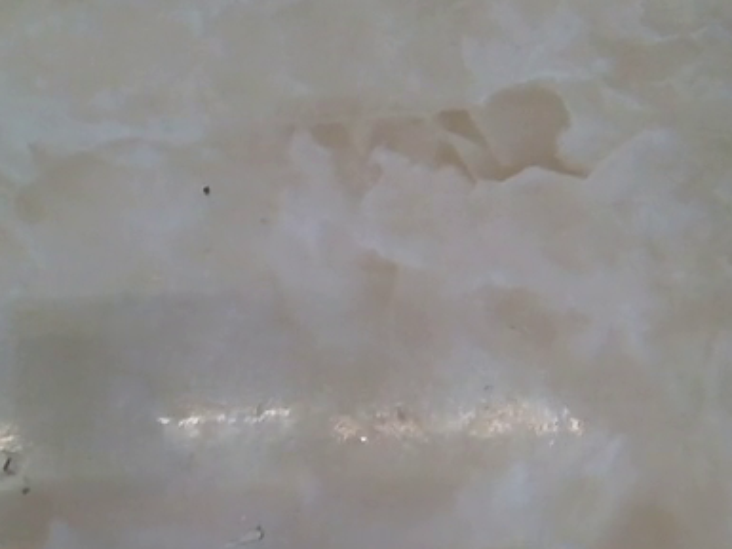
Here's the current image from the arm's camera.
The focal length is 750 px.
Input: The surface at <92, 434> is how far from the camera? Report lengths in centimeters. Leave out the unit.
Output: 16.3
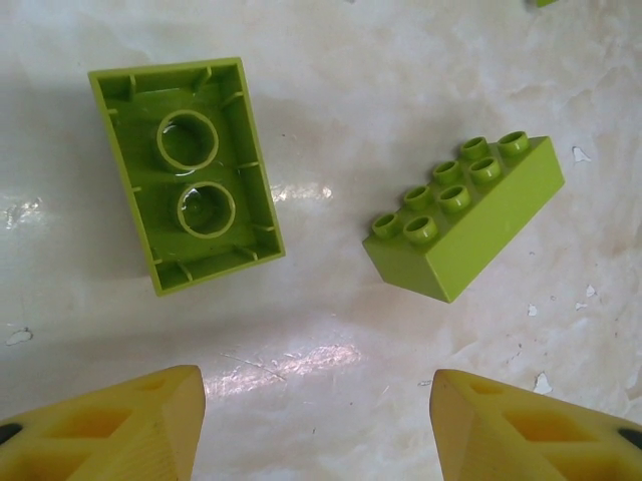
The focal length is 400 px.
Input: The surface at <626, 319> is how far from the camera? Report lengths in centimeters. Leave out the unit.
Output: 22.7
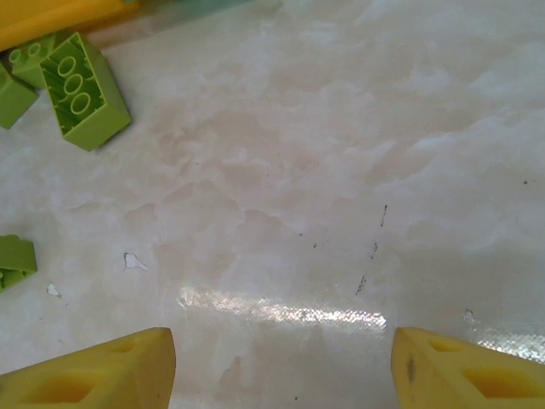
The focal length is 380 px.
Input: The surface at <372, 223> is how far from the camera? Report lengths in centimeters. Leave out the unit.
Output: 15.6
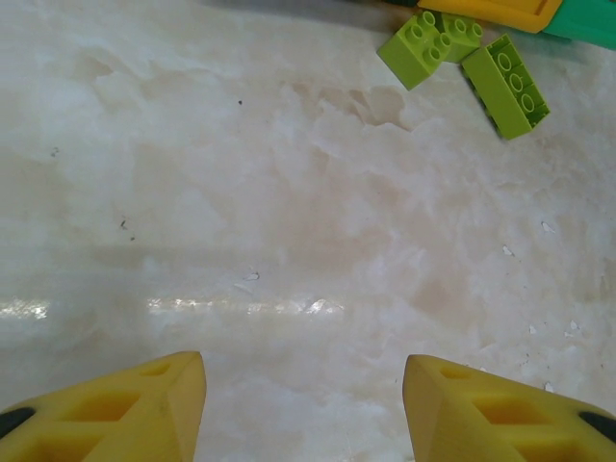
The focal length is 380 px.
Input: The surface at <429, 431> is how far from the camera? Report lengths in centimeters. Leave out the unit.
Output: 7.7
